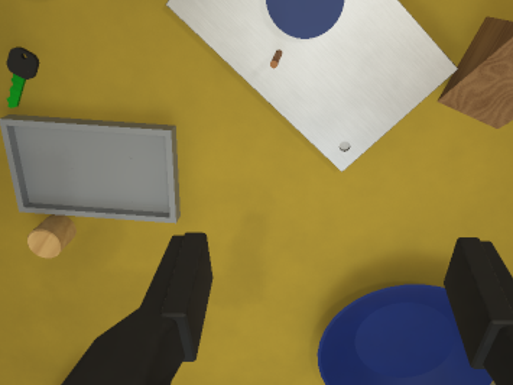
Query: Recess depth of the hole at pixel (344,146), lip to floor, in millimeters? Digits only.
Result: 4
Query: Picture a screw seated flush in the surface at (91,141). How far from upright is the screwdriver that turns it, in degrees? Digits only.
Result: 0
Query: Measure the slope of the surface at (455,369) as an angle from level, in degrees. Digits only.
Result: 30
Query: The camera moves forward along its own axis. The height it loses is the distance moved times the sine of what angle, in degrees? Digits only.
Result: 64
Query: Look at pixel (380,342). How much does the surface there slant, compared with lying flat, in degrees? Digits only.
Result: 0
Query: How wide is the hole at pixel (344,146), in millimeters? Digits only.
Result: 8
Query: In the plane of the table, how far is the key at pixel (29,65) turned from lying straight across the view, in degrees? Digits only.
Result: 63
